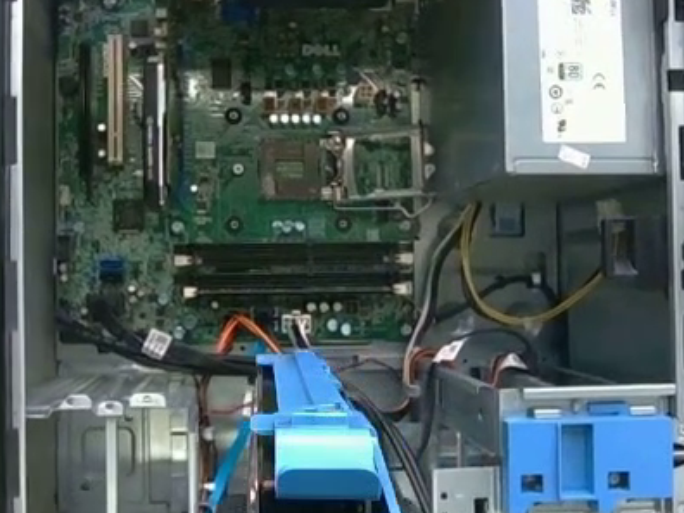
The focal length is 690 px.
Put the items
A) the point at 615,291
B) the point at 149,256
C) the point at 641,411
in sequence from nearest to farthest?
1. the point at 641,411
2. the point at 615,291
3. the point at 149,256

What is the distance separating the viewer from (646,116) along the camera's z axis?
36.0cm

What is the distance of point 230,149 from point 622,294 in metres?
0.261

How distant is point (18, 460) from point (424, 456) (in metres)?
0.229

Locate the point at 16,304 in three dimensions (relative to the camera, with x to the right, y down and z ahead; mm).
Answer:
(-148, 22, 297)

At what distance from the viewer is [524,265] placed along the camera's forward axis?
1.666 feet

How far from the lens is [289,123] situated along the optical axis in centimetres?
47.3

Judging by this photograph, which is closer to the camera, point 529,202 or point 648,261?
point 648,261

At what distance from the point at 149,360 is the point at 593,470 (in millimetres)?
243

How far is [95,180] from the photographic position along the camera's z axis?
45.0 cm

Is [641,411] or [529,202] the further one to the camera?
[529,202]

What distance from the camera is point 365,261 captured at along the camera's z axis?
471 millimetres

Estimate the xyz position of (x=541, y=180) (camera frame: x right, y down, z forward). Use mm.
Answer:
(105, -40, 378)

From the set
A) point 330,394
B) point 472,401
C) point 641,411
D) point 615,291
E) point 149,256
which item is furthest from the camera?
point 149,256

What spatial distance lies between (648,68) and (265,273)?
251mm

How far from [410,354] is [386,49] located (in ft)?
0.698

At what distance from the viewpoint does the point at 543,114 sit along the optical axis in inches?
13.87

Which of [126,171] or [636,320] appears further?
[126,171]

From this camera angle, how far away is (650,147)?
0.360m

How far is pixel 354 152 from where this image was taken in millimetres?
480

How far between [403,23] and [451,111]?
0.099m

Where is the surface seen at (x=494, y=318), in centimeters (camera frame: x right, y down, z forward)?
(9.7, 4.0, 45.3)

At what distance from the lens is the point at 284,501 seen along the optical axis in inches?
4.73
